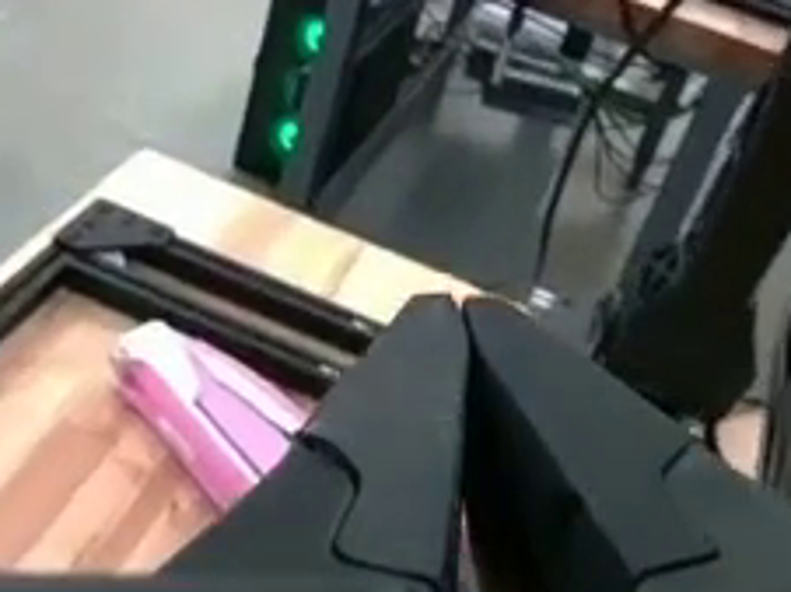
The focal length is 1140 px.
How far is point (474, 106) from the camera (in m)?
2.865
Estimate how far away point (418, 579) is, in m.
0.057
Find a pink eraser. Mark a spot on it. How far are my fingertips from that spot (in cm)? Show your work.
Where the fingertips would meet: pixel (479, 354), depth ≈ 11.0 cm
Pink eraser: pixel (215, 411), depth ≈ 64.4 cm
Forward = object depth − fingertip depth = 64.4 − 11.0 = 53.4 cm
Right of the fingertips ≈ -10.0 cm
Down from the fingertips ≈ 12.6 cm
Distance = √(forward² + right² + down²) = √(53.4² + (-10.0)² + 12.6²) = 55.8 cm
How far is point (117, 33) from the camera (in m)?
3.007
